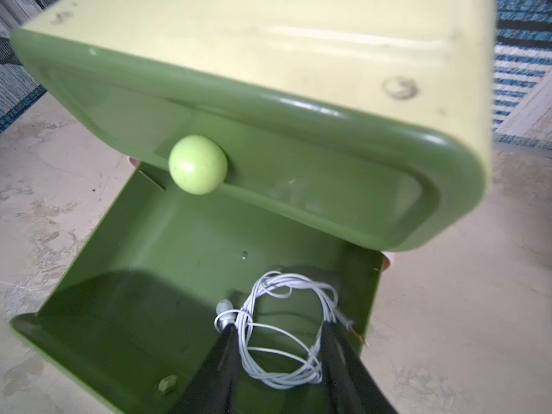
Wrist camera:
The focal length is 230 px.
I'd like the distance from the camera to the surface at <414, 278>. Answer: 25.9 cm
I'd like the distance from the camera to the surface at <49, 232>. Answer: 32.8 cm
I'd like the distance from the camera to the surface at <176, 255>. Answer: 21.2 cm
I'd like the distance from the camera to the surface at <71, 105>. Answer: 12.7 cm
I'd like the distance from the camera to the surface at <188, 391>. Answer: 6.3 cm
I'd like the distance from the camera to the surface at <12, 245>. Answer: 32.4 cm
